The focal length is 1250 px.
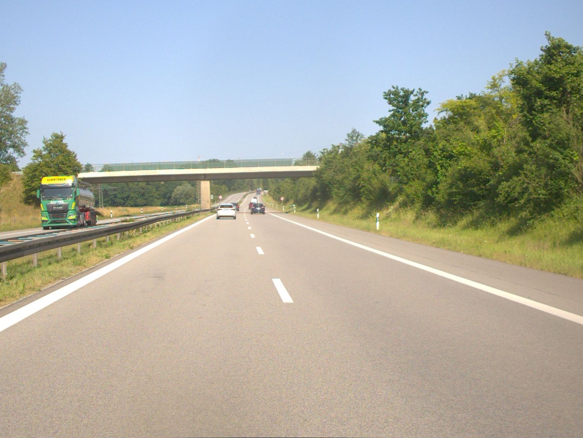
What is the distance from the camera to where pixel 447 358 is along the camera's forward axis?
12.3m

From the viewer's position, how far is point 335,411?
9.14 metres

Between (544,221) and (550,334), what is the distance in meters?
32.0

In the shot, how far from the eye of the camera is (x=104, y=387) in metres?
10.2

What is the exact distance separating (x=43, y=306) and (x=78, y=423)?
9559 millimetres

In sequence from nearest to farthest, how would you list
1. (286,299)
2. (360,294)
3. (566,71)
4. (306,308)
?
(306,308) < (286,299) < (360,294) < (566,71)

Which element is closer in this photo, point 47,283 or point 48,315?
point 48,315

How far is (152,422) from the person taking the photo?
862 cm

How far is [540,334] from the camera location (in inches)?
572

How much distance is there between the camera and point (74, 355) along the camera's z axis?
40.5 ft

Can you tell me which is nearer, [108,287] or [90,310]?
[90,310]

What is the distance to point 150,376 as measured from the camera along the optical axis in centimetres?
1084

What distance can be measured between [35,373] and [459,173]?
60.8 meters

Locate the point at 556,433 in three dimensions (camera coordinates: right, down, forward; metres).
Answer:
(1.74, 1.40, 8.26)

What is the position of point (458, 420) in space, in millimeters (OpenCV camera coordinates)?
(1166, 1394, 8753)

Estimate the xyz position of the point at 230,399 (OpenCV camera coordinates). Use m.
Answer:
(-0.47, 1.38, 9.62)

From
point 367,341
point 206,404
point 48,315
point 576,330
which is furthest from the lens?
point 48,315

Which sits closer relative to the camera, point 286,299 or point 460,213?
point 286,299

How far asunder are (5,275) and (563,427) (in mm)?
16906

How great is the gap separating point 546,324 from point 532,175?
2981 cm

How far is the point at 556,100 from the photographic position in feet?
157

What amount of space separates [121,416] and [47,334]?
18.2ft

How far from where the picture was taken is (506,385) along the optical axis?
10387 mm
